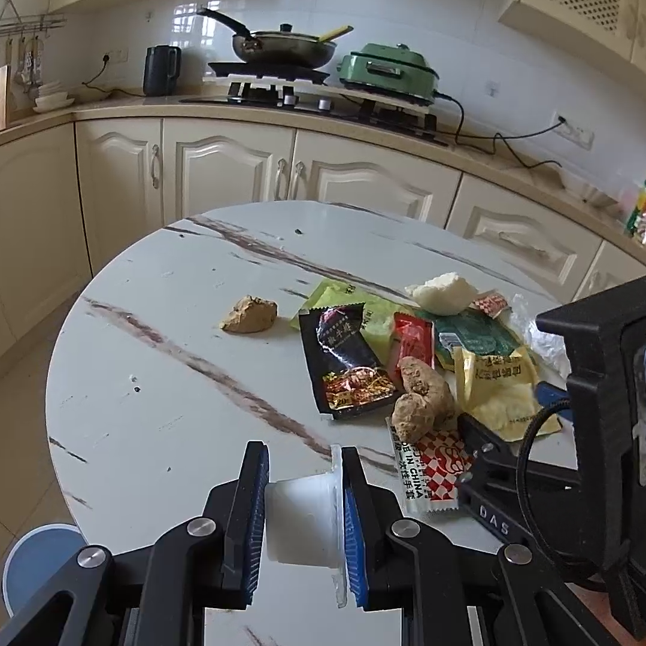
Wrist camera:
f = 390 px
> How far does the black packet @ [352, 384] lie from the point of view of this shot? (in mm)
327 mm
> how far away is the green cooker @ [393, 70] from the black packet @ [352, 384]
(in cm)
92.9 cm
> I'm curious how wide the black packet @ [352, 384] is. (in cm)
6.1 cm
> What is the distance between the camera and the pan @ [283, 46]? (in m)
0.891 m
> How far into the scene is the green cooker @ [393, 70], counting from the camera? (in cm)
80.8 cm
